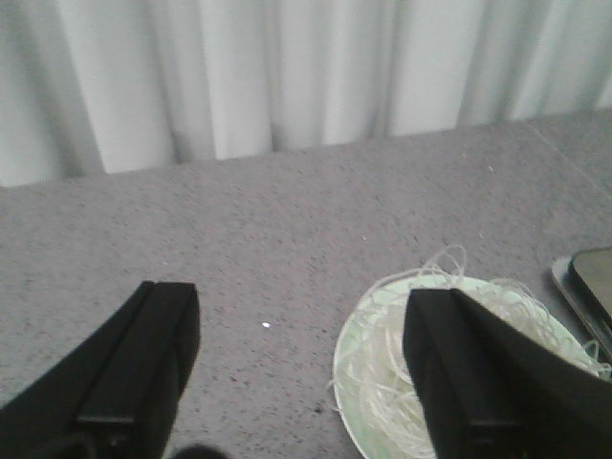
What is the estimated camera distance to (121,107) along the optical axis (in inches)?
20.95

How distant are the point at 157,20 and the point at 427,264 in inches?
15.01

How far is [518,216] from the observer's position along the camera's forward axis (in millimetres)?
497

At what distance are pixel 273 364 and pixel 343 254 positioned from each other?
133 mm

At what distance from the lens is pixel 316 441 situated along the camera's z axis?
1.072ft

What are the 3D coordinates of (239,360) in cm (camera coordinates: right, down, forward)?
(-5.4, 12.2, 37.5)

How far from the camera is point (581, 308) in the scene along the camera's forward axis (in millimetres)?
374

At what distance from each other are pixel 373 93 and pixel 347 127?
5.6cm

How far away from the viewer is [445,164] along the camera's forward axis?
574mm

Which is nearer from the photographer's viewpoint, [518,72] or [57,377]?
[57,377]

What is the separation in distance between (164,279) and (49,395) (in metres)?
0.38

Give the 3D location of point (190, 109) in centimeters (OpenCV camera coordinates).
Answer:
(-14.5, -12.4, 58.8)

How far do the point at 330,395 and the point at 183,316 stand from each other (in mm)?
282

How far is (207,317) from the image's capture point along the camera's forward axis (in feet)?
1.34

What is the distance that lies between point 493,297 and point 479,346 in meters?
0.32

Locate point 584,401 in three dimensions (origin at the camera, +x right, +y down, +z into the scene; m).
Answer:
(0.040, 0.028, 0.068)

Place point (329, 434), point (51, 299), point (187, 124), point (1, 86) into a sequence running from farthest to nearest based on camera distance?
1. point (187, 124)
2. point (1, 86)
3. point (51, 299)
4. point (329, 434)

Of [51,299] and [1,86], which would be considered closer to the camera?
[51,299]

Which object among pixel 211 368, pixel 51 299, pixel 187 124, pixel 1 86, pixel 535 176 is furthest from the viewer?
pixel 187 124

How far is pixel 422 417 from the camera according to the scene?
0.29 m

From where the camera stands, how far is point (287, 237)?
48.0cm

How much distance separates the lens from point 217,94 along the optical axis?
532mm

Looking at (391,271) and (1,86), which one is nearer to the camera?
(391,271)
